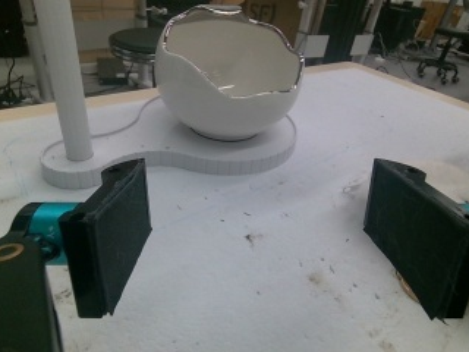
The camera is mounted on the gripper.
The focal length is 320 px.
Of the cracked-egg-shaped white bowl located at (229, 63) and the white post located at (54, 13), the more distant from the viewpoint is the cracked-egg-shaped white bowl.
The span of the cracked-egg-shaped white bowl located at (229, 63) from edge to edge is 12.6 centimeters.
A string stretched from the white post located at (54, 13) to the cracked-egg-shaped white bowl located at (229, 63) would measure 18.3 centimeters.
